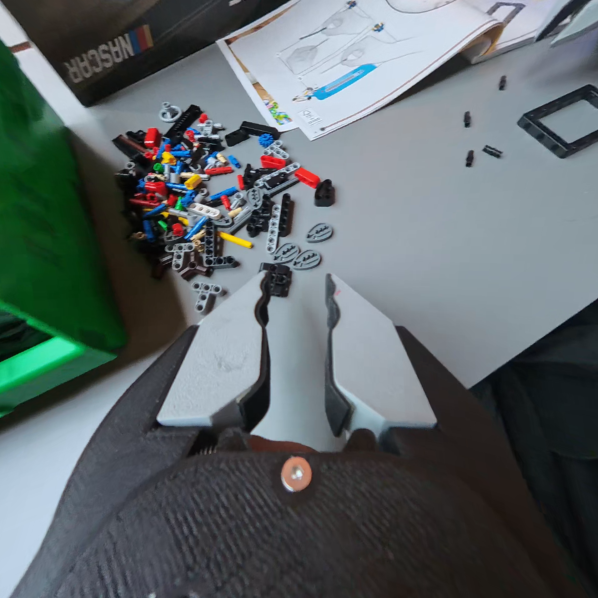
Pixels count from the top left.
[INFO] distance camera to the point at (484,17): 9.8 inches.
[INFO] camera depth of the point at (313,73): 11.0 inches.
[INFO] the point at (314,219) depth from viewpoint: 8.5 inches.
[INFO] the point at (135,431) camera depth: 2.4 inches.
